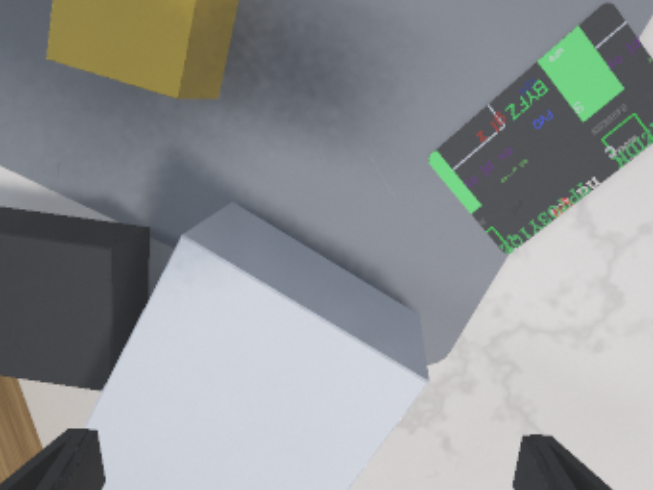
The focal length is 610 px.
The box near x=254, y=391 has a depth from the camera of 21cm.
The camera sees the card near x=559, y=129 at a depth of 25cm.
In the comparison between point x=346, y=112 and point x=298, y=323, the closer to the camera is point x=298, y=323.
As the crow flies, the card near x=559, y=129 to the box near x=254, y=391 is 16cm.
